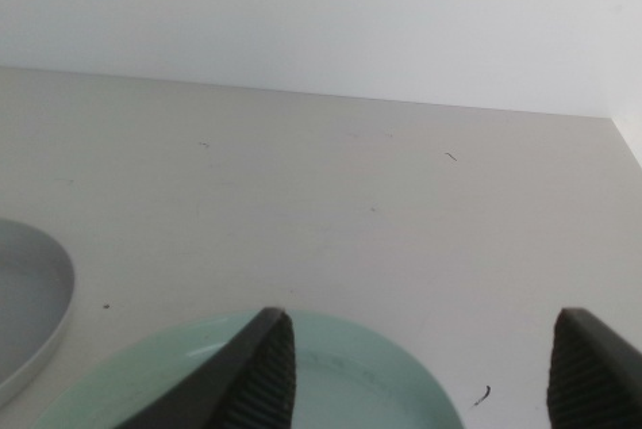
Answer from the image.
> The mint green bowl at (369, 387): still ahead of the fingertips after they advance 20 cm in the direction they face? Yes or no?
No.
> The gripper should point straight at the mint green bowl. How far must it move in each in-plane direction? Reply in plain English.
2.0 cm to the left and 13.2 cm down to line up with the mint green bowl.
